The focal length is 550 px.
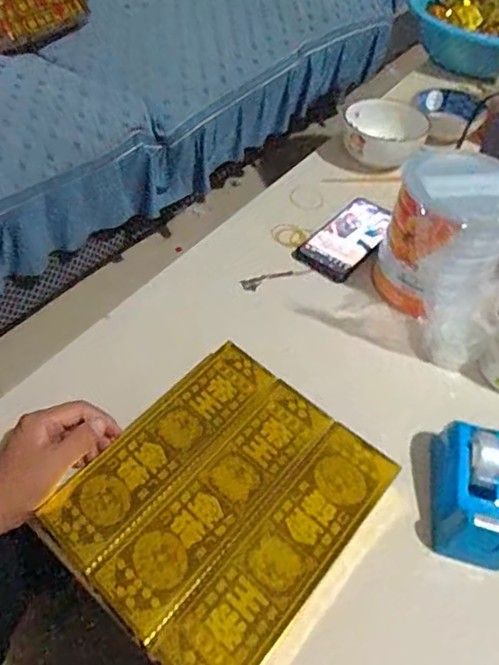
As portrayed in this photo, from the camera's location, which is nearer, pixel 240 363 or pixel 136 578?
pixel 136 578

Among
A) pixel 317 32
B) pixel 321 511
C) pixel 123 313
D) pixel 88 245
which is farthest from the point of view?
pixel 317 32

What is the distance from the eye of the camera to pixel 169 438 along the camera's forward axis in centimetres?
52.4

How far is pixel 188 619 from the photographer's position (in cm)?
43.7

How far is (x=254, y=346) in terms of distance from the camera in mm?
676

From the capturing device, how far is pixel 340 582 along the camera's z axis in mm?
505

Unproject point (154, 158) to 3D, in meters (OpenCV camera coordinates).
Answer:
(-0.218, -0.395, 1.199)

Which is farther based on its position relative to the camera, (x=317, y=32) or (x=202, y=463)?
(x=317, y=32)

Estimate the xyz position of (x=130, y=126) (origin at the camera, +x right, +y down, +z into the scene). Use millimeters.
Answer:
(-259, -445, 1129)

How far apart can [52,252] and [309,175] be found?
59.3 cm

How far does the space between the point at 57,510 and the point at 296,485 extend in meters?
0.206

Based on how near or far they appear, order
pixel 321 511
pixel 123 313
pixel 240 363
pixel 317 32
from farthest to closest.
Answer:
pixel 317 32, pixel 123 313, pixel 240 363, pixel 321 511

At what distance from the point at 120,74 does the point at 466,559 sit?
3.785 feet

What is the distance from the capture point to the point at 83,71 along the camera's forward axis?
4.019 feet

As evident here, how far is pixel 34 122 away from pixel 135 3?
0.581 m

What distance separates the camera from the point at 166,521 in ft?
1.572

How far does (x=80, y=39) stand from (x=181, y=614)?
1.346 meters

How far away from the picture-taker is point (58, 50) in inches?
52.70

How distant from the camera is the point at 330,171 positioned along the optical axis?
2.824 feet

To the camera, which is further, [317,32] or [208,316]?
[317,32]

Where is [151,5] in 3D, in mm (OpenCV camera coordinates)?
(-250, -832, 1304)

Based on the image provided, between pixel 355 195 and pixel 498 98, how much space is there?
0.238m

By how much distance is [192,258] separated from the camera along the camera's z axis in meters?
0.708
